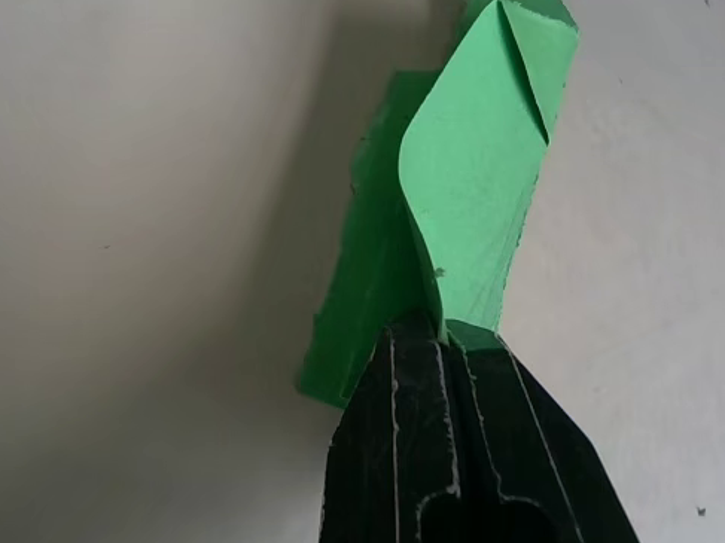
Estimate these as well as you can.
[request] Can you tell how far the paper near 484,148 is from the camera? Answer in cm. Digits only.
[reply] 12.3
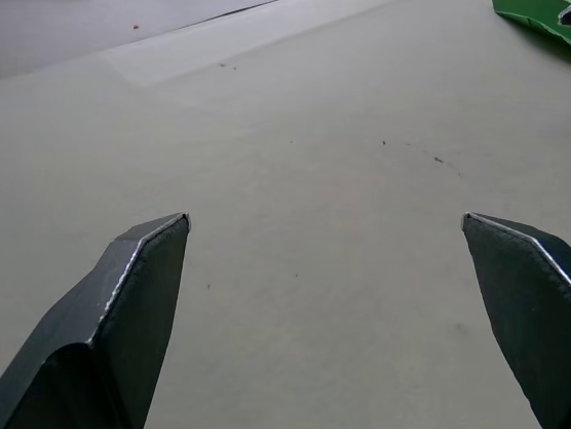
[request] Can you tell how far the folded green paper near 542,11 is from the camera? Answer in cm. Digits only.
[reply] 36.8
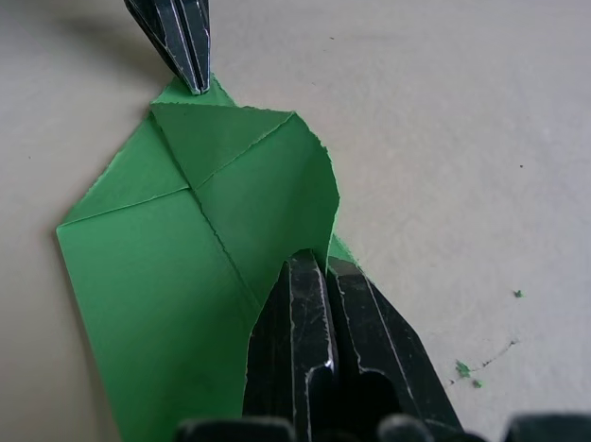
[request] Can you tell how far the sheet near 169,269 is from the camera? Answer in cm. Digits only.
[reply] 10.9
